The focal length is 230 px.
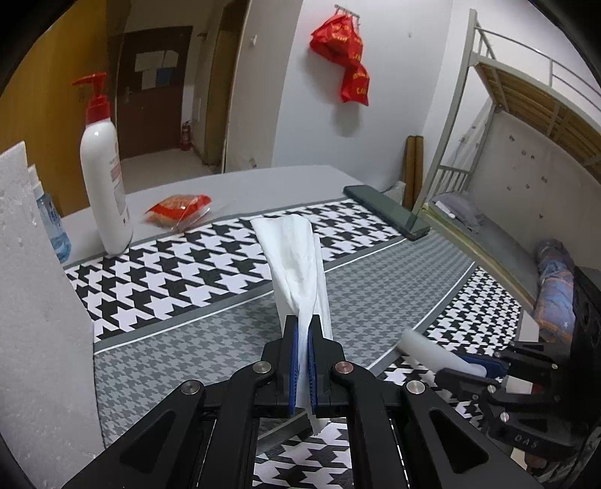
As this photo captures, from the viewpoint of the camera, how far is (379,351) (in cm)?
17.7

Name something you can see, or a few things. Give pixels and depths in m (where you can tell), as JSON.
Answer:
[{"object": "bunk bed", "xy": [531, 93]}, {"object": "small blue bottle", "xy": [53, 222]}, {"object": "red snack packet", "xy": [177, 207], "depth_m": 0.248}, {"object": "houndstooth mat", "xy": [169, 275], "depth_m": 0.198}, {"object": "pump bottle", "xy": [105, 181]}, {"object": "white foam board", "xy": [34, 301]}]

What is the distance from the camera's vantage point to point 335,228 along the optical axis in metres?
0.313

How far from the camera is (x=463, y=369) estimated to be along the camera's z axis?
0.132m

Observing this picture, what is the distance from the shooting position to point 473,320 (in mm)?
221

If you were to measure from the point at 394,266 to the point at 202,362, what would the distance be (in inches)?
9.28

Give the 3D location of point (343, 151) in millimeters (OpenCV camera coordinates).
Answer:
(292, -777, 1477)

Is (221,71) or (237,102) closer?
(237,102)

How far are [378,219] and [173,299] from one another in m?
0.313

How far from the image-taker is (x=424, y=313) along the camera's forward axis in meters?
0.219

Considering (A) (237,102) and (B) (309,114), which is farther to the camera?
(A) (237,102)

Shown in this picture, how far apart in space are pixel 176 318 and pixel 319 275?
124 mm

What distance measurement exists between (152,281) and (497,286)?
0.486 meters

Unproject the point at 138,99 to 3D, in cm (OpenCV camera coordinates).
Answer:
(-229.2, -227.7, 200.3)

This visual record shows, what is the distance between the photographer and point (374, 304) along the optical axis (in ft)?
0.718

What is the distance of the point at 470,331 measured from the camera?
20.7 centimetres

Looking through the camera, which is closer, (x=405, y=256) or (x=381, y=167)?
(x=405, y=256)

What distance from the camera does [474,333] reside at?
0.204 m
